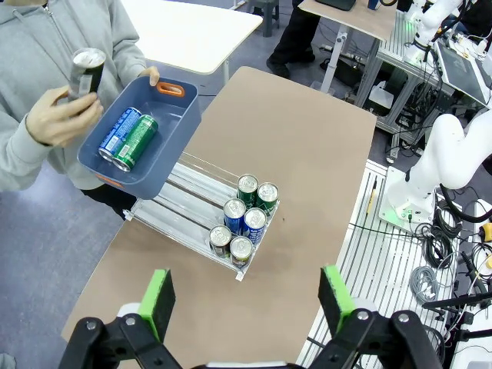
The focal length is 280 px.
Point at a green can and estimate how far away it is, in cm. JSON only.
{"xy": [146, 127], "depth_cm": 59.4}
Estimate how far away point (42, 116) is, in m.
0.357
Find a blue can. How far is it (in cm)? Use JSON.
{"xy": [110, 146], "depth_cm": 56.1}
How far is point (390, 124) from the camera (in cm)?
195.5
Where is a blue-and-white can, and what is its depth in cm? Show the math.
Pixel: (255, 217)
Endpoints: (244, 225), (265, 227)
Span in the image = √((265 - 244)² + (227 - 225)²) = 21 px
Real span ≈ 4.7 cm
Distance from the camera = focal length × real span / span in the image = 280 × 4.7 / 21 = 62.7 cm
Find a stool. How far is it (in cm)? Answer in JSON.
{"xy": [269, 11], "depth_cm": 246.9}
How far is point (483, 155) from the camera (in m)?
0.547
